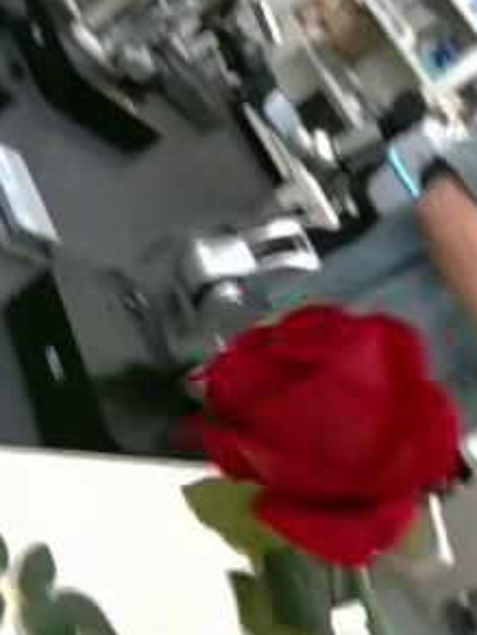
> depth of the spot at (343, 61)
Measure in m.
5.77 m
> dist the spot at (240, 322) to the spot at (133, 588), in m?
1.37 m
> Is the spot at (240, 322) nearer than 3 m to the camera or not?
yes
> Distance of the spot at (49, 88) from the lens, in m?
3.56 m
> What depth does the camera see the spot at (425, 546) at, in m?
1.81 m
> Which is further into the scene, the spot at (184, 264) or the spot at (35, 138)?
the spot at (35, 138)
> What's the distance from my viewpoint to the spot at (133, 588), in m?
0.73 m
